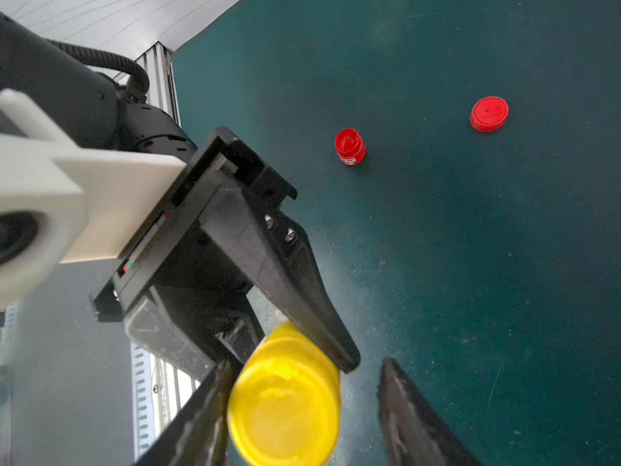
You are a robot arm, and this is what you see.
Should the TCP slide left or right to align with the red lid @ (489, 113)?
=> I'm going with right.
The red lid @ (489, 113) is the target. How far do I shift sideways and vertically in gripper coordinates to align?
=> Move 7.8 in right and 2.3 in up.
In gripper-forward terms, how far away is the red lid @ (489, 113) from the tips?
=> Around 9.5 in forward.
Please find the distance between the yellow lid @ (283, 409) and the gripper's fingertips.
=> Close to 0.6 in.
